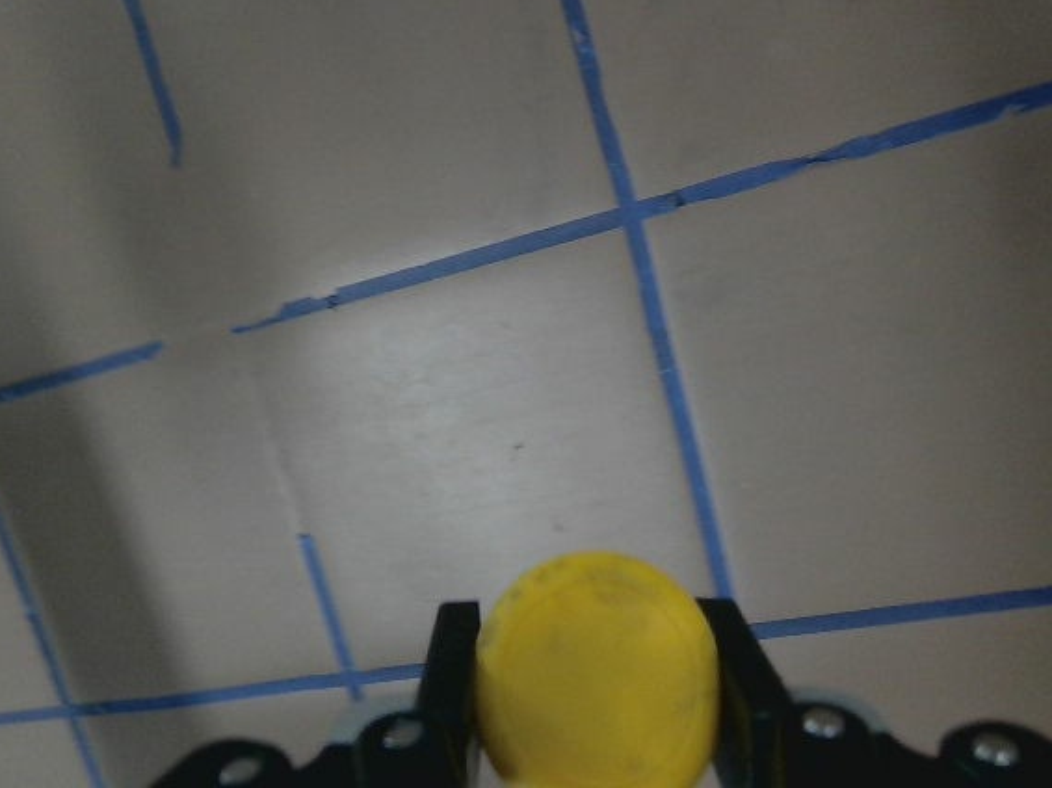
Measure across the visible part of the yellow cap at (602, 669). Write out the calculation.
True size ≈ 3.8 cm
Edge pixels: (476, 669), (716, 669)
Size in the image = 716 − 476 = 240 px
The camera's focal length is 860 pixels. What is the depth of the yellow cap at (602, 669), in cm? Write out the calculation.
Depth = focal length × true size / size in the image = 860 × 3.8 / 240 = 13.6 cm
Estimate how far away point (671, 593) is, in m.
0.140
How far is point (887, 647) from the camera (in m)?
0.456
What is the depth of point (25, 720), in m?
0.643
